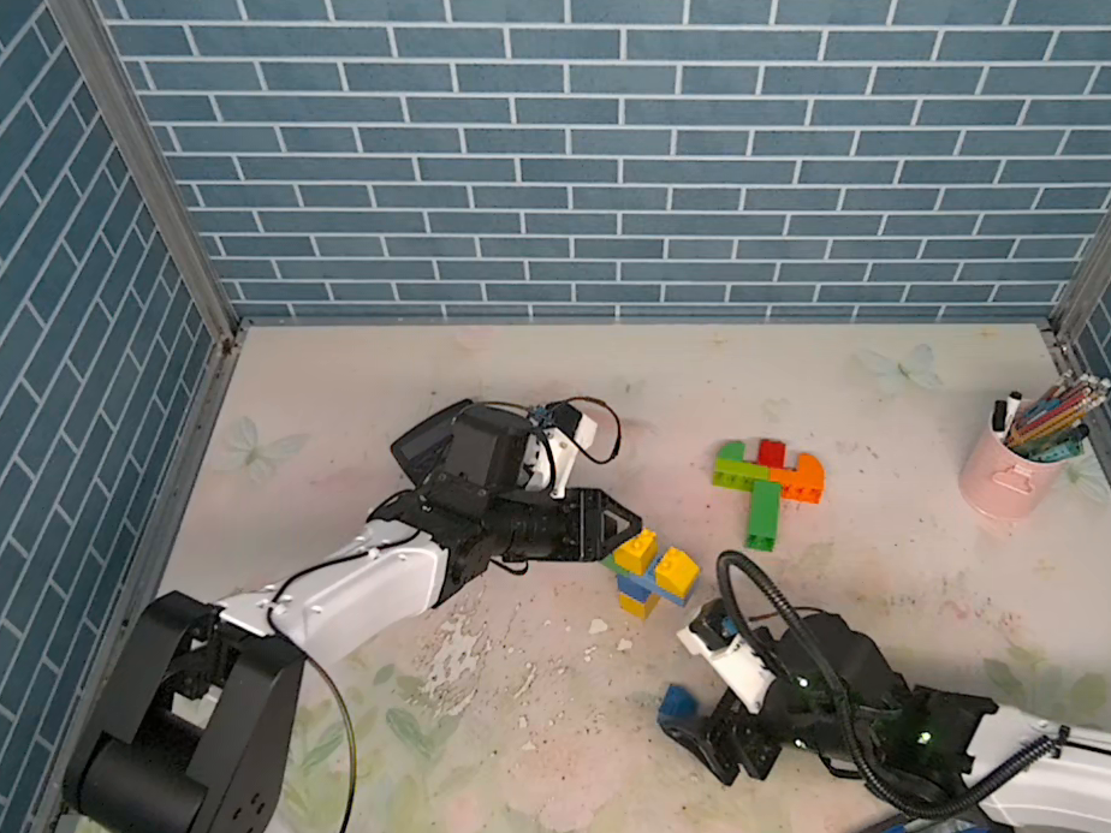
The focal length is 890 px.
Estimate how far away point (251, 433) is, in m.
1.111
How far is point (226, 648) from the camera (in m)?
0.493
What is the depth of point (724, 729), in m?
0.724
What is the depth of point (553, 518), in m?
0.788
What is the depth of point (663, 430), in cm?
111.7
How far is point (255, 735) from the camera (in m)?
0.450
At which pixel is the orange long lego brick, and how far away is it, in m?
(806, 483), 1.043 m
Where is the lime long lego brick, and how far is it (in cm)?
(735, 475), 105.9 cm
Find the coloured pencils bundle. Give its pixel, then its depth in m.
(1047, 427), 0.970 m
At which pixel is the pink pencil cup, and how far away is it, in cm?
(1005, 483), 98.3 cm
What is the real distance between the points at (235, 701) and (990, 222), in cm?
104.5
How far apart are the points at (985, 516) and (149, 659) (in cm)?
89.1
